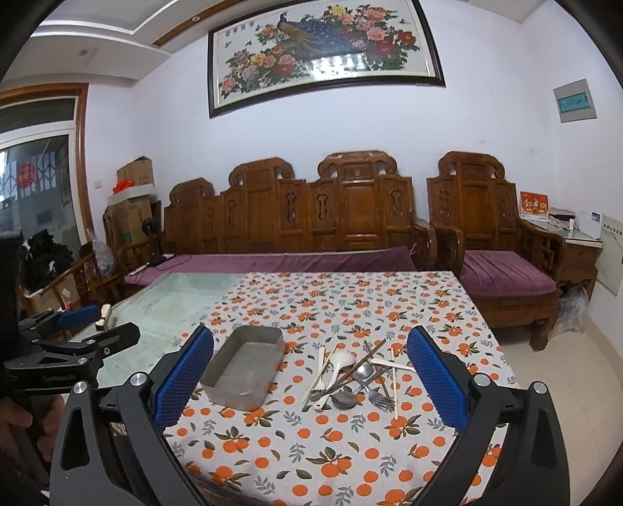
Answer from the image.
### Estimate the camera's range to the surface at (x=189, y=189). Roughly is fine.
185 cm.

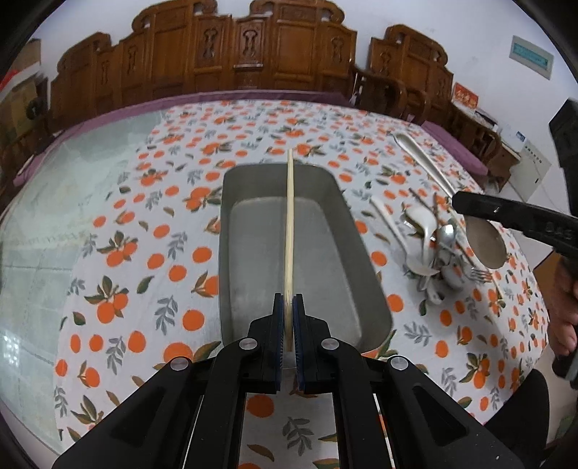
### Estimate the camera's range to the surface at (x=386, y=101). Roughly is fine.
71 cm.

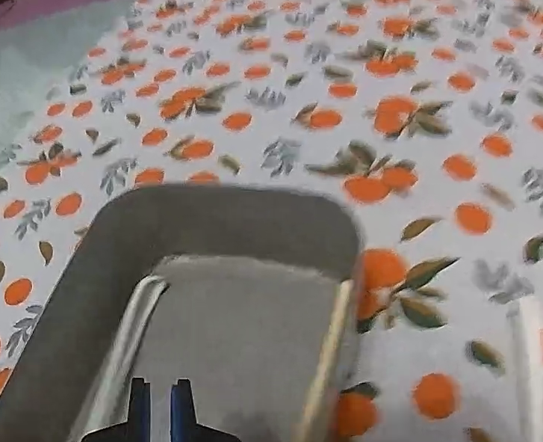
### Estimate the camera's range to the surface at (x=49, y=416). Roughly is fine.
17 cm.

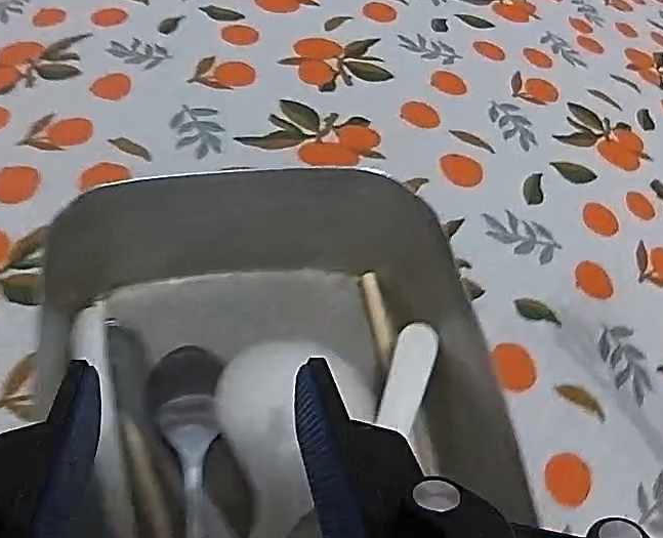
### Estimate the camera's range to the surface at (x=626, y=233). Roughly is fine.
29 cm.

